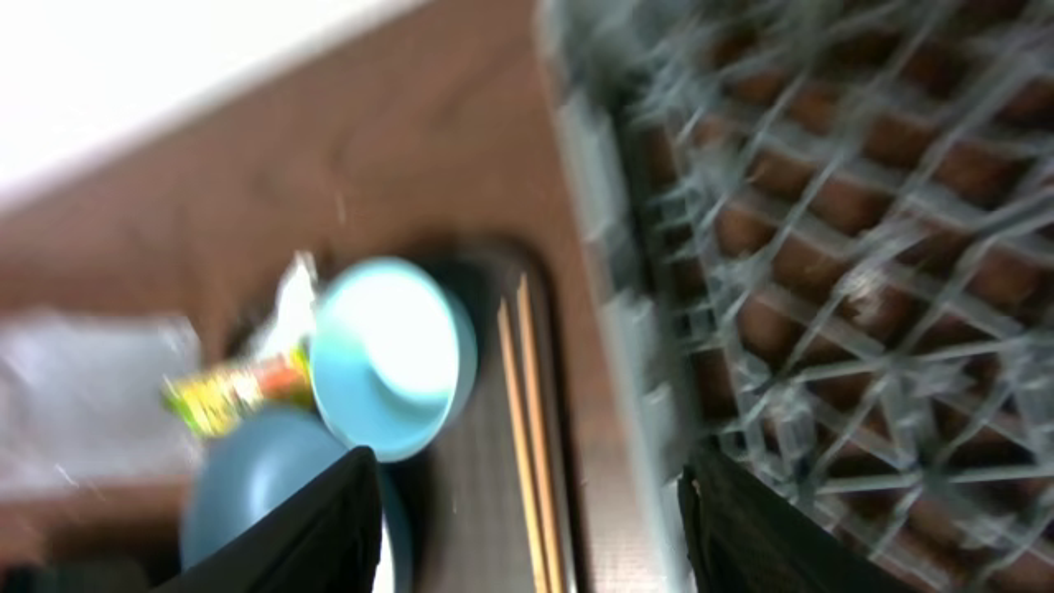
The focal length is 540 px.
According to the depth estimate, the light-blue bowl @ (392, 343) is 38.7 cm from the camera.
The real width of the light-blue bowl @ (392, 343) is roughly 11.8 cm.
